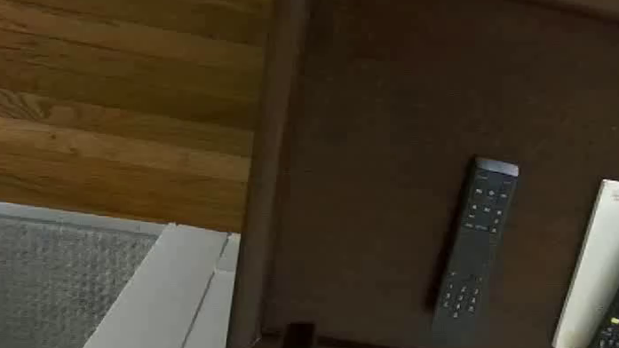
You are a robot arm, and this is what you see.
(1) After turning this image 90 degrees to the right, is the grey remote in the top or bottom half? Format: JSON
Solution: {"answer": "bottom"}
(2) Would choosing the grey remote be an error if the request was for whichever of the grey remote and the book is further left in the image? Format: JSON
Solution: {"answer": "no"}
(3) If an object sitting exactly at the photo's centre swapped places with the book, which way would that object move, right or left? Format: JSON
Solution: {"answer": "right"}
